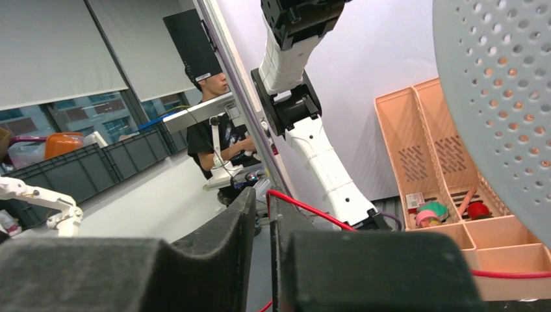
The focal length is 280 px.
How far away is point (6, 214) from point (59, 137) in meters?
0.55

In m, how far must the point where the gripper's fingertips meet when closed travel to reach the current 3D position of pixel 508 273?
0.41

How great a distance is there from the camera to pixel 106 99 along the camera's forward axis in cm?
257.1

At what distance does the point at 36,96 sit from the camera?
2.07 metres

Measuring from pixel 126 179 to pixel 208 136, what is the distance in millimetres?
1183

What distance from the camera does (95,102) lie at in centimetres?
247.4

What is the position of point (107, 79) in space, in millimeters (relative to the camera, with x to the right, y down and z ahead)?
(-1569, -738, 2601)

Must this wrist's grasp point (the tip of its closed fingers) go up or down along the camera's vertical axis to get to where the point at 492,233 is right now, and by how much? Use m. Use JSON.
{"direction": "down", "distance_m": 0.091}

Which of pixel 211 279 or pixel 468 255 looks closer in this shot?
pixel 211 279

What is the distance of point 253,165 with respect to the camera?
57.42 inches

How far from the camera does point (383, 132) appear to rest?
0.59 meters

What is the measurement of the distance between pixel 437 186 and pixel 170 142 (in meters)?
2.48

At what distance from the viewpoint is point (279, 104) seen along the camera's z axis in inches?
19.27

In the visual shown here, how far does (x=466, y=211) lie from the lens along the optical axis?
1.873 feet

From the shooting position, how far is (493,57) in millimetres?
84

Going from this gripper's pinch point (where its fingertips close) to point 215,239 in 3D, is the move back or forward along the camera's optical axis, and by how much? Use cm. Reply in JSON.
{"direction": "back", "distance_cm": 7.3}

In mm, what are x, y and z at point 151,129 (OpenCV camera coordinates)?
(-1135, -273, 2565)

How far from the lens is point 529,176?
0.274 ft

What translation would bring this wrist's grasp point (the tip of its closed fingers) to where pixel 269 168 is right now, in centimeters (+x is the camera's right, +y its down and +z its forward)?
(-1.0, 0.7, 62.6)

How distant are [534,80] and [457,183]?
667mm

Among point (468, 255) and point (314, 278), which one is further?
point (468, 255)

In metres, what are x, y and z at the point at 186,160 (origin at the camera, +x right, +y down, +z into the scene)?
(-0.916, 0.013, 2.871)

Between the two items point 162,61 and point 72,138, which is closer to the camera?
point 72,138

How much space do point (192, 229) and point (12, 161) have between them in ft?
4.74

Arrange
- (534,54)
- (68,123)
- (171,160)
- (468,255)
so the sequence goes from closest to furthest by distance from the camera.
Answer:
(534,54), (468,255), (68,123), (171,160)

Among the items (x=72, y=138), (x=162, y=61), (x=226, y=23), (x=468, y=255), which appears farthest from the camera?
(x=162, y=61)

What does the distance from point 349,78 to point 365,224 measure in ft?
1.23
